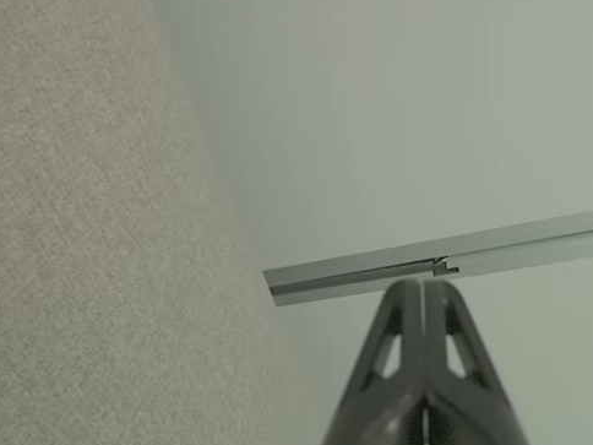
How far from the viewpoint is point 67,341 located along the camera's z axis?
9.55 inches

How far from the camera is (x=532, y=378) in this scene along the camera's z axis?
2.677ft

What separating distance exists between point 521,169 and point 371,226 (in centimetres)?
19.5

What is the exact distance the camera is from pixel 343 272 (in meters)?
0.799

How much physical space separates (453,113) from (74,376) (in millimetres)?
520

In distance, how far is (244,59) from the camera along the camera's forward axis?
0.672 m

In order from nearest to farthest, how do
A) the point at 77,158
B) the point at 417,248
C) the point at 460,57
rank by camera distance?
the point at 77,158 → the point at 460,57 → the point at 417,248

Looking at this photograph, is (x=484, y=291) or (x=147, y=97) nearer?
(x=147, y=97)

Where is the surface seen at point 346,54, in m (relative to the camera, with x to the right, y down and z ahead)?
(0.054, -0.179, 0.649)

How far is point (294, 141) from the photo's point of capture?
70.8 cm

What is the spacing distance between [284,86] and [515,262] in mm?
352

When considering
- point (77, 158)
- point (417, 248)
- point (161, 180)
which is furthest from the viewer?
point (417, 248)

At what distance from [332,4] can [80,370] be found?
487 mm

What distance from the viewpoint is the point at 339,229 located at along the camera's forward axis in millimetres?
755

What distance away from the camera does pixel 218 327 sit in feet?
1.201

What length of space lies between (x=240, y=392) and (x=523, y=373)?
57.7cm

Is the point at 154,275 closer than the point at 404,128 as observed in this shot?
Yes

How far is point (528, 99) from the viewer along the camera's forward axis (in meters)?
0.632

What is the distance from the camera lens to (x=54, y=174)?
0.259 meters

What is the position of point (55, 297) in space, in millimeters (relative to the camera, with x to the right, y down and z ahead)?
(-87, 28, 244)

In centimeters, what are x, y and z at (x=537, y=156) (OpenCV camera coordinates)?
(27.7, -8.0, 66.2)

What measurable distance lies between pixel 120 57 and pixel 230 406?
198mm

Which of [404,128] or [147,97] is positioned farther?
[404,128]
